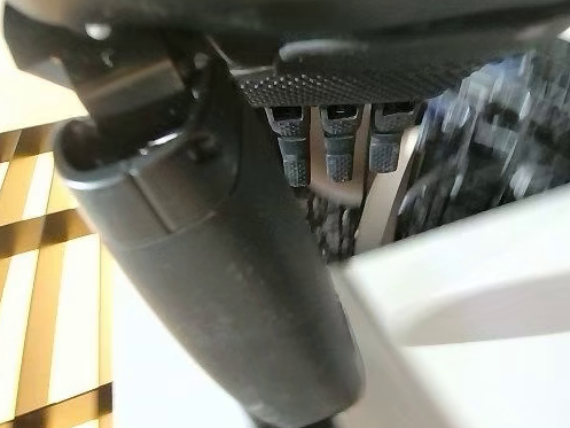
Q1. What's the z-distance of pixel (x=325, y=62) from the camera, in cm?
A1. 6.3 centimeters

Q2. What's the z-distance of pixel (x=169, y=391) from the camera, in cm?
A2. 14.7 centimeters

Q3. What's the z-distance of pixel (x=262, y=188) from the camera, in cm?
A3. 6.6 centimeters

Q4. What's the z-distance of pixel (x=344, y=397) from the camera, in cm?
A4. 9.4 centimeters

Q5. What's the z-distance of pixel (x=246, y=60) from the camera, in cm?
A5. 6.4 centimeters

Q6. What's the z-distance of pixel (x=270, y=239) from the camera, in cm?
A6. 6.7 centimeters

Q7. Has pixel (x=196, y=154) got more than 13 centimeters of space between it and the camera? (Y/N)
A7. N

